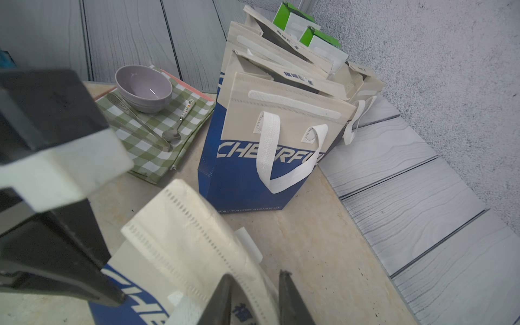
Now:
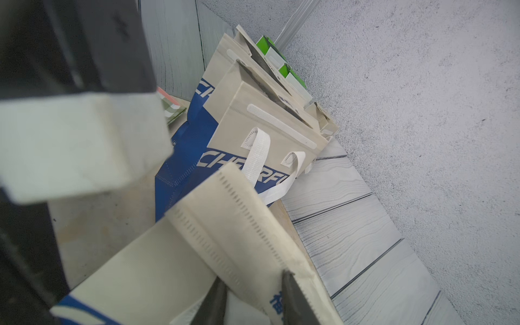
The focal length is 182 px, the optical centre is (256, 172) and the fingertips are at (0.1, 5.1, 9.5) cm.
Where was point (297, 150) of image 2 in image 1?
[317, 125]
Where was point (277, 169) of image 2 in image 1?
[299, 147]
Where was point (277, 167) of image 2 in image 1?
[298, 145]
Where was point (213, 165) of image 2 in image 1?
[232, 154]
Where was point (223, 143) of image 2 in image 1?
[235, 133]
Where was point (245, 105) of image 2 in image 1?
[245, 93]
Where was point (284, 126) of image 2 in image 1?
[295, 102]
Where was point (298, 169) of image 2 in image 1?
[320, 145]
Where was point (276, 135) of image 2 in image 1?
[289, 114]
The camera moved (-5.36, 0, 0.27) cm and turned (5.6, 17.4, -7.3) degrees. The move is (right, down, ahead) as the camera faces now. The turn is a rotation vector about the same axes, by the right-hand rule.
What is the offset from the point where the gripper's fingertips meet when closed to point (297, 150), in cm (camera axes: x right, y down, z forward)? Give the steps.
In image 1: (317, 125)
Lens distortion: small
With the camera's turn undone = (317, 125) rotated by (-5.6, -17.4, 7.3) degrees = (263, 150)
Shift in x = 263 − 297 = -34 px
Pixels from centre = 263 − 256 = 7 px
Depth = (focal length × move right − pixels from centre × move ahead) / shift = (182 × (-5.36) − 7 × 0.27) / (-34) = (-975.52 − 1.89) / (-34) = -977.41 / (-34) = 28.7 cm
Right of the camera ≈ 6.4 cm
Down from the camera ≈ -3.2 cm
From the fingertips = (right, down, depth) − fingertips = (6.4, -3.2, 28.7) − (0.1, 5.1, 9.5) = (6.3, -8.3, 19.2) cm
Would closing now pinch that exact spot? no
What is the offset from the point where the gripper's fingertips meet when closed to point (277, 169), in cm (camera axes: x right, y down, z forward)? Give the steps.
In image 1: (299, 147)
Lens distortion: small
With the camera's turn undone = (299, 147) rotated by (-5.6, -17.4, 7.3) degrees = (245, 167)
Shift in x = 245 − 277 = -32 px
Pixels from centre = 245 − 256 = -11 px
Depth = (focal length × move right − pixels from centre × move ahead) / shift = (182 × (-5.36) − (-11) × 0.27) / (-32) = (-975.52 − (-2.97)) / (-32) = -972.55 / (-32) = 30.4 cm
Right of the camera = (x − centre x) × depth / focal length = (277 − 256) × 30.4 / 182 = 3.5 cm
Down from the camera = (y − centre y) × depth / focal length = (169 − 172) × 30.4 / 182 = -0.5 cm
From the fingertips = (right, down, depth) − fingertips = (3.5, -0.5, 30.4) − (0.1, 5.1, 9.5) = (3.4, -5.6, 20.9) cm
Would closing now pinch that exact spot? no
